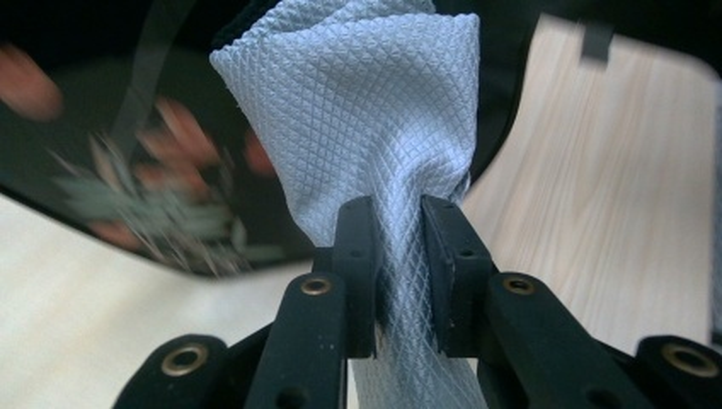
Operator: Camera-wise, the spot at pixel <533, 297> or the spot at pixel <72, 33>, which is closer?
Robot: It's the spot at pixel <533, 297>.
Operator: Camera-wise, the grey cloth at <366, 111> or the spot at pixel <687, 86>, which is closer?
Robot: It's the grey cloth at <366, 111>.
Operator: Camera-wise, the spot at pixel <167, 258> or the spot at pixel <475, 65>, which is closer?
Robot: It's the spot at pixel <475, 65>.
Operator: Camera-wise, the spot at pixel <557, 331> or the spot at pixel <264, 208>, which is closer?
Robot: It's the spot at pixel <557, 331>.
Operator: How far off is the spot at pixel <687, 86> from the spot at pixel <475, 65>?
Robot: Around 28.0cm, point to point.
